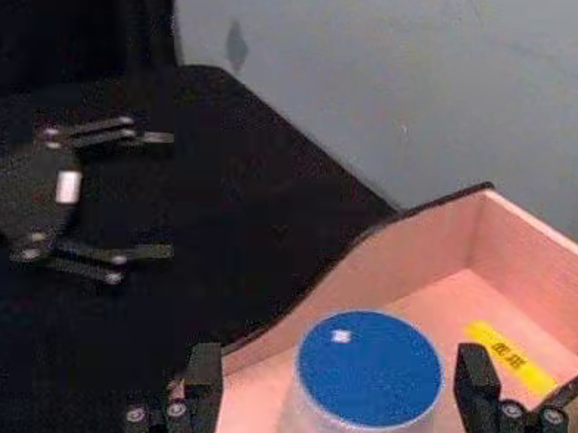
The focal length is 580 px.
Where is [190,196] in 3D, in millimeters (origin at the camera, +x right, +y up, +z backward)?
(-92, 19, -553)

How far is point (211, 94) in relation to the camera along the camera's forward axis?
74.1 cm

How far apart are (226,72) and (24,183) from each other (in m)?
0.527

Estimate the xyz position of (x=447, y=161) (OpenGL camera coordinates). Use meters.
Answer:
(0.127, 0.045, -0.460)

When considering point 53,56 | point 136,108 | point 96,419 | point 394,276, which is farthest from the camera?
point 53,56

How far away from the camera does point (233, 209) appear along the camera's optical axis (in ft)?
1.754

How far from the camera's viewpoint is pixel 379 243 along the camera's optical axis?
0.932ft

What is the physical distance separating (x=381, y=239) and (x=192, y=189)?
31.4cm

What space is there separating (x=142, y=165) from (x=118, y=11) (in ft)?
1.285

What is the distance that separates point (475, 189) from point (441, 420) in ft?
0.391

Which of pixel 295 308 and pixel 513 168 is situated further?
pixel 513 168

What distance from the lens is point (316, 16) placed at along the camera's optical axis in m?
0.568

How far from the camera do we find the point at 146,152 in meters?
0.347

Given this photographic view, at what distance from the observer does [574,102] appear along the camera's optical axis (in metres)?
0.340

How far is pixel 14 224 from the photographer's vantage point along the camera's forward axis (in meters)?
0.297

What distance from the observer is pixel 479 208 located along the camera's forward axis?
0.312 metres

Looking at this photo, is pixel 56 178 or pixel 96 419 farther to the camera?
pixel 96 419

